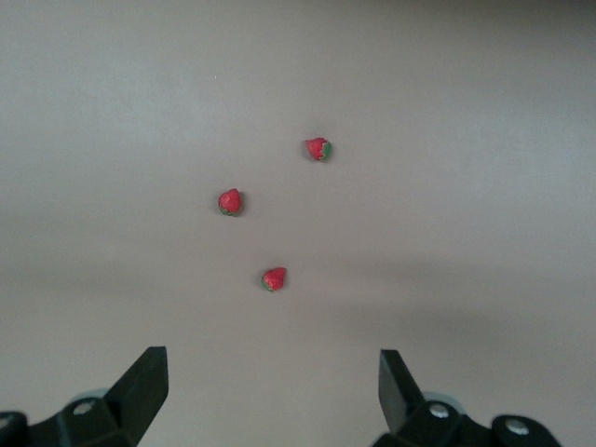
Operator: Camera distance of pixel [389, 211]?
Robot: 20.9 inches
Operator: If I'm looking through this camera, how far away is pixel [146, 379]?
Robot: 5.1 inches
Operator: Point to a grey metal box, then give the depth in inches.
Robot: can't see any grey metal box
